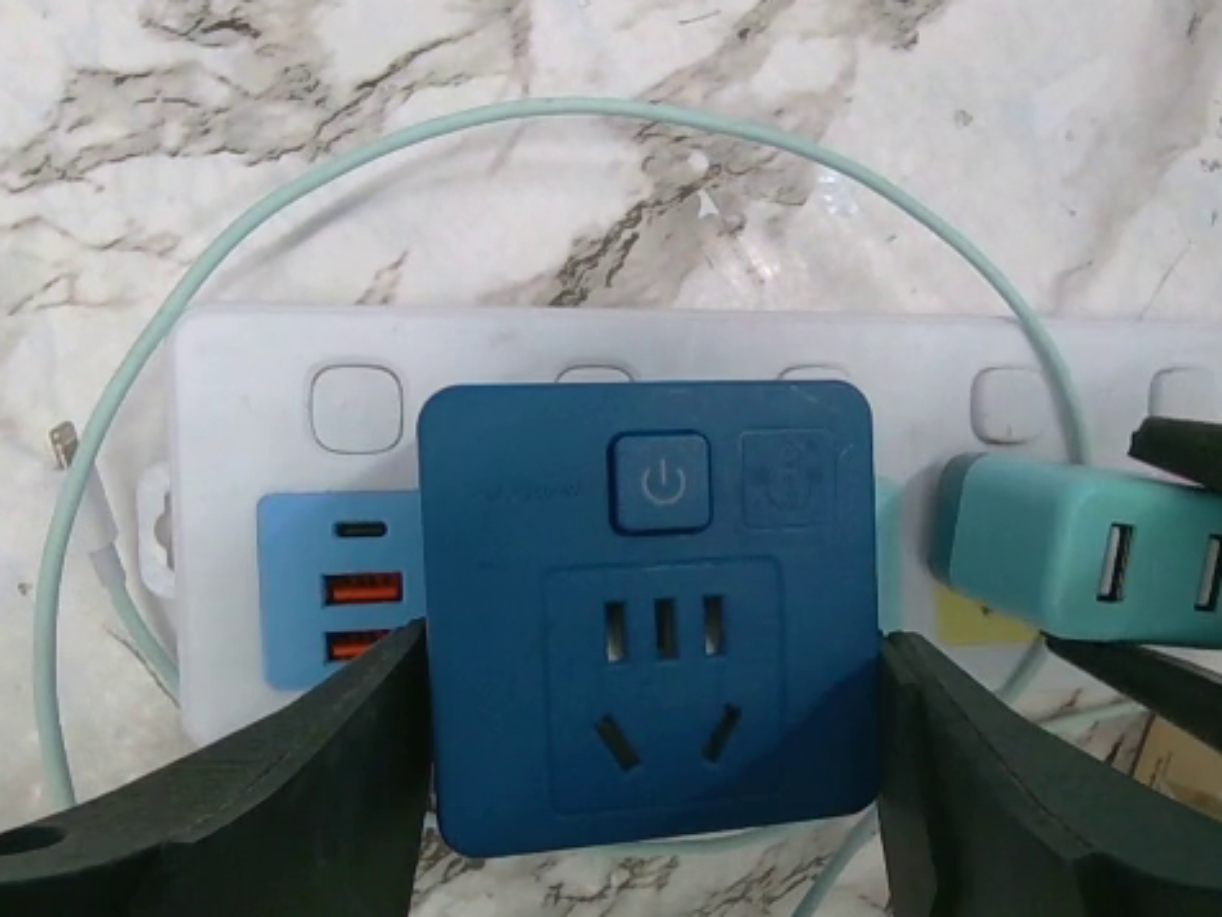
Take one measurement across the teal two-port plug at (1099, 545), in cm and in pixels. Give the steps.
Actual size ≈ 2.6 cm
Edges: (1083, 639), (1112, 474)
Apparent size = √((1112 − 1083)² + (639 − 474)²) = 168 px
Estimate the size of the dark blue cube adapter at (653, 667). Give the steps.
Actual size ≈ 5.8 cm
Edges: (643, 385), (660, 836)
Apparent size = √((660 − 643)² + (836 − 385)²) = 451 px
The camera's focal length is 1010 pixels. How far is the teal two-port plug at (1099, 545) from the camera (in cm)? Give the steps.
Distance = focal length × actual size / apparent size = 1010 × 2.6 / 168 = 15.6 cm
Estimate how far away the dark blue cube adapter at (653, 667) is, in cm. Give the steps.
Distance = focal length × actual size / apparent size = 1010 × 5.8 / 451 = 13.0 cm
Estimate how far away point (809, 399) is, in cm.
13.2
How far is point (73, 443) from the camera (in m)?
0.190
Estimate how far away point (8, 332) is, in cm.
18.7
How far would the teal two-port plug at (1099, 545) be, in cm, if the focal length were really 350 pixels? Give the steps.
Distance = focal length × actual size / apparent size = 350 × 2.6 / 168 = 5.4 cm
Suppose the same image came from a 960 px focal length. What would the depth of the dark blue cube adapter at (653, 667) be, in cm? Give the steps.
Distance = focal length × actual size / apparent size = 960 × 5.8 / 451 = 12.3 cm
